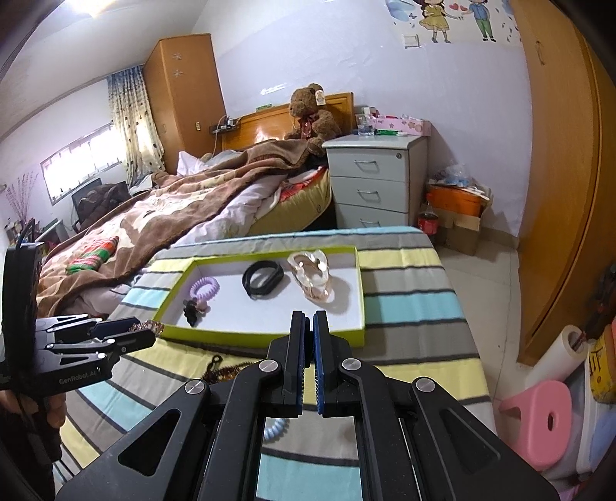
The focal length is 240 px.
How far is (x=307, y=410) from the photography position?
7.34 inches

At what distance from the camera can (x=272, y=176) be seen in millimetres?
1012

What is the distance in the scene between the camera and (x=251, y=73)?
155.0 cm

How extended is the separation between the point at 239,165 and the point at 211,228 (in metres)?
0.773

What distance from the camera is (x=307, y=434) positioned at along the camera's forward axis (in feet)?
0.546

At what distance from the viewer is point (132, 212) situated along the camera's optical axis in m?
1.073

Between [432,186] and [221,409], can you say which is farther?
[432,186]

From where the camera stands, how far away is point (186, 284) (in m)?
0.354

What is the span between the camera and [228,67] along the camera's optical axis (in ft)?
5.352

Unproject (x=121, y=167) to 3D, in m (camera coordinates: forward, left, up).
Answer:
(1.931, 2.092, 1.036)

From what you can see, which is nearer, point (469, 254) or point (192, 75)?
point (469, 254)

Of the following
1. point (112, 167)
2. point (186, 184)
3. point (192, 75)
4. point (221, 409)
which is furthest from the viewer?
point (112, 167)

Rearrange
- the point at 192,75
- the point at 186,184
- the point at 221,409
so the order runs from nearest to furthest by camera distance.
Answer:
the point at 221,409, the point at 186,184, the point at 192,75

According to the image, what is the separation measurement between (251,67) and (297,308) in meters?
2.148

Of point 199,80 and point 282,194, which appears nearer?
point 282,194

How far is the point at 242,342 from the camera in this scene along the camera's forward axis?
25.1cm

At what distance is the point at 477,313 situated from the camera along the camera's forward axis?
75.2cm

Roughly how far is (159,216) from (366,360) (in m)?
0.977

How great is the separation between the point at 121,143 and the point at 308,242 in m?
2.810

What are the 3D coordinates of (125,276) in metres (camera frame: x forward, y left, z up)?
(0.553, 0.536, -0.053)

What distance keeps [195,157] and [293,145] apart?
117.1 cm

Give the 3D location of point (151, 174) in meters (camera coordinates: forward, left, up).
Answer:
(2.145, 1.749, 0.961)

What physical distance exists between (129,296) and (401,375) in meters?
0.491
